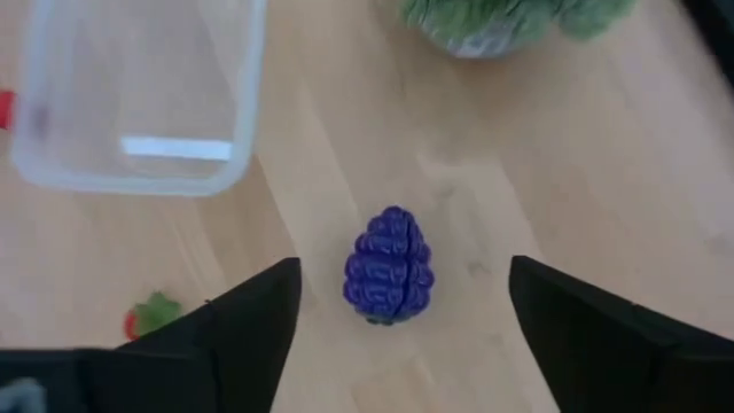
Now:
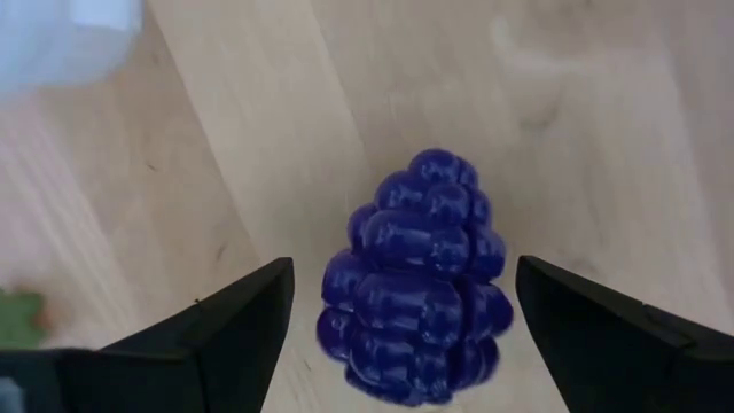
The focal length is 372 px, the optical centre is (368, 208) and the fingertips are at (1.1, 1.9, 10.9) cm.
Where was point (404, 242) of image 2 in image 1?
[379, 243]
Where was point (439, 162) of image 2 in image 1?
[395, 211]
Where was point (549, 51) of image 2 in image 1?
[445, 162]
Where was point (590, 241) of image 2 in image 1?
[479, 252]
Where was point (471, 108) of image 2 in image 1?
[410, 190]
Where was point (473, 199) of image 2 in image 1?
[409, 224]
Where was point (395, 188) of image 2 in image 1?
[375, 222]
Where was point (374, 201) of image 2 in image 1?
[365, 230]
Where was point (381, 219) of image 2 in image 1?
[369, 235]
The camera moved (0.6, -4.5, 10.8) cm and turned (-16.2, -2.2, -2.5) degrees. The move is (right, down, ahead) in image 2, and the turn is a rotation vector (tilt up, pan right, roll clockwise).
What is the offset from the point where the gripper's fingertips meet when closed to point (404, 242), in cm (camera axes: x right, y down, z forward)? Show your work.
Match in image 1: (379, 243)
Lens distortion: small
With the camera's turn undone = (379, 243) rotated by (16.2, 2.2, 2.5) degrees = (394, 138)
Parallax in y = 138 - 242 = -104 px
Pixels from centre = 138 - 208 = -70 px
Depth = (focal length × move down - pixels from centre × move ahead) / parallax = (372 × (-4.5) - (-70) × 10.8) / (-104) = (-1674 - (-756)) / (-104) = -918 / (-104) = 8.8 cm
Right of the camera = (x - centre x) × depth / focal length = (404 - 368) × 8.8 / 372 = 0.9 cm
Down from the camera = (y - centre y) × depth / focal length = (242 - 208) × 8.8 / 372 = 0.8 cm
From the fingertips = (right, down, depth) - fingertips = (0.9, 0.8, 8.8) - (1.1, 1.9, 10.9) = (-0.2, -1.1, -2.1) cm
Between the fingers? maybe
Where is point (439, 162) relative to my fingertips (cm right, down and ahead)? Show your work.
Match in image 1: (395, 211)
Lens distortion: small
With the camera's turn undone = (395, 211) rotated by (16.2, 2.2, 2.5) degrees = (413, 105)
Parallax in y = 105 - 162 = -57 px
Pixels from centre = 105 - 208 = -103 px
Depth = (focal length × move down - pixels from centre × move ahead) / parallax = (372 × (-4.5) - (-103) × 10.8) / (-57) = (-1674 - (-1112.4)) / (-57) = -561.6 / (-57) = 9.9 cm
Right of the camera = (x - centre x) × depth / focal length = (439 - 368) × 9.9 / 372 = 1.9 cm
Down from the camera = (y - centre y) × depth / focal length = (162 - 208) × 9.9 / 372 = -1.2 cm
From the fingertips = (right, down, depth) - fingertips = (1.9, -1.2, 9.9) - (1.1, 1.9, 10.9) = (0.8, -3.1, -1.0) cm
Between the fingers? no
